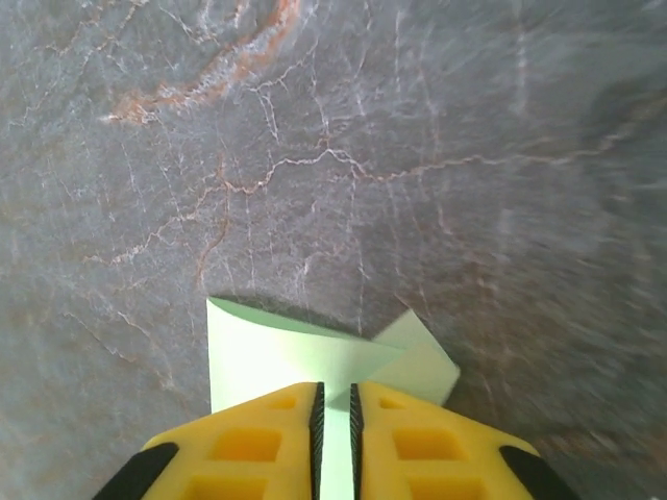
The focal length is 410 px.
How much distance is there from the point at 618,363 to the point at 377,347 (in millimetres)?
46

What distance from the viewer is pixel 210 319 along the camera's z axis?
131 millimetres

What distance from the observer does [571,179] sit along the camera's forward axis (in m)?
0.065

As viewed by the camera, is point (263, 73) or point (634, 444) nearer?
point (634, 444)

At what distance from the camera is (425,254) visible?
0.271 feet

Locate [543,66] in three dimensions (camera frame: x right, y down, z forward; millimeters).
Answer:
(33, -29, 64)

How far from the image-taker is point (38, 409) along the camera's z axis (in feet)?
0.903

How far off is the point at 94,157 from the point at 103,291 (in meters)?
0.057

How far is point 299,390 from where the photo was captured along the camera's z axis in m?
0.083

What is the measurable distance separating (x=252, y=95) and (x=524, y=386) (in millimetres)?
90

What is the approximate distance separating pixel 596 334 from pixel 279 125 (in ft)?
0.258

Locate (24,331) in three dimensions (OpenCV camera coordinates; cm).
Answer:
(-20.1, 5.5, 25.9)

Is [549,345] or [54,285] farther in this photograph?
[54,285]

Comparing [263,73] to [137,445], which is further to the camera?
[137,445]

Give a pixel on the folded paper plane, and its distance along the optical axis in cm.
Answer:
(262, 355), 11.6 cm

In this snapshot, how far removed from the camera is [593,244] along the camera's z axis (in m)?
0.065

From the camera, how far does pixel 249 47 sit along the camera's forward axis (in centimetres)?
10.0

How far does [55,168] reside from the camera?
0.182 metres
